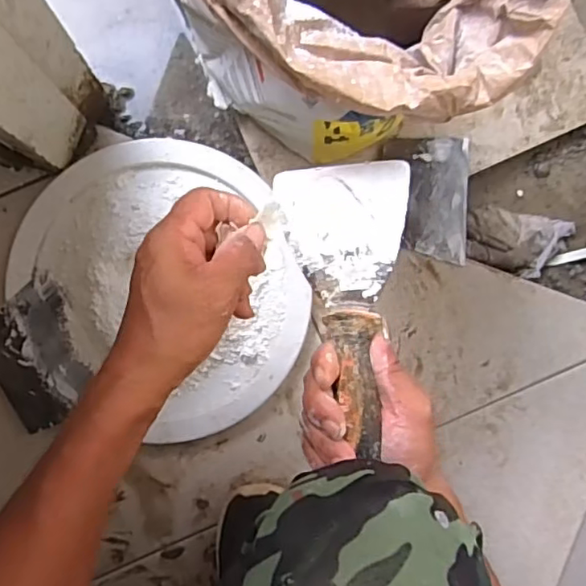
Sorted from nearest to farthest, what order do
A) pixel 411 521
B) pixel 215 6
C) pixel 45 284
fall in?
pixel 411 521
pixel 215 6
pixel 45 284

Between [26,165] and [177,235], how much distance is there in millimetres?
352

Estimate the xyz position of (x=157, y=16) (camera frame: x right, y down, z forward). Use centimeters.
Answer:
(-15.9, -32.5, 70.3)

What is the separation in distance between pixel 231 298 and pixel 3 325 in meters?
0.352

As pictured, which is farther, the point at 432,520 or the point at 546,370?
the point at 546,370

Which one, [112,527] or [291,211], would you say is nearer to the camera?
[291,211]

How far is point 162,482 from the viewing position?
2.058ft

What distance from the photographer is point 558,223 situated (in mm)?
707

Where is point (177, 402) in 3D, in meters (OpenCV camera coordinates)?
(-0.120, 0.113, 0.616)

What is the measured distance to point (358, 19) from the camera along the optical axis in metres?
0.670

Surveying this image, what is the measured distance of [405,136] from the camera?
2.266ft

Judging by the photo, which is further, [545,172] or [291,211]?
[545,172]

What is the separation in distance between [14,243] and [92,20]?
0.964 ft

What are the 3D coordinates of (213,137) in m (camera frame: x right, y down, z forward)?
(-0.094, -0.183, 0.705)

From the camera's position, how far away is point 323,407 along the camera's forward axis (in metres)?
0.382

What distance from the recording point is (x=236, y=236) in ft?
1.217

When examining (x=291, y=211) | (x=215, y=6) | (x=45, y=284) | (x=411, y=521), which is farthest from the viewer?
(x=45, y=284)

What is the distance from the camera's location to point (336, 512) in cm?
25.8

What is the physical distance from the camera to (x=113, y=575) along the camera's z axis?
0.626m

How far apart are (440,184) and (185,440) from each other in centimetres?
39.1

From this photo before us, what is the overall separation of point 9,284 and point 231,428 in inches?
10.74

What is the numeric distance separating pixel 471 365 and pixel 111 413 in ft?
1.434

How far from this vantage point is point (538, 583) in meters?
0.664
